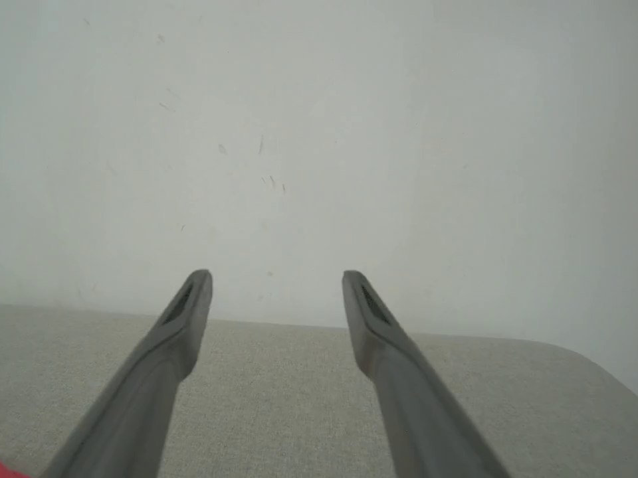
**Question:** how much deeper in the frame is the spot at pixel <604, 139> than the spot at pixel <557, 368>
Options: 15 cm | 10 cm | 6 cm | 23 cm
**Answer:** 10 cm

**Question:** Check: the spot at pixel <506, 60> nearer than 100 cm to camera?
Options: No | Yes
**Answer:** Yes

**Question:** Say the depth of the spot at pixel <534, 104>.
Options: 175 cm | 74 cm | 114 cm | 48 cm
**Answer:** 48 cm

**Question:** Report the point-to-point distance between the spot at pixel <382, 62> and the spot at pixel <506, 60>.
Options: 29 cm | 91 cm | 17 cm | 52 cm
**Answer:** 17 cm

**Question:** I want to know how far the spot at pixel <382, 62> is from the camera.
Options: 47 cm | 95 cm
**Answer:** 47 cm

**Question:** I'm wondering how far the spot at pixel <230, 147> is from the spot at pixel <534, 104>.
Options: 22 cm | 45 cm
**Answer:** 45 cm

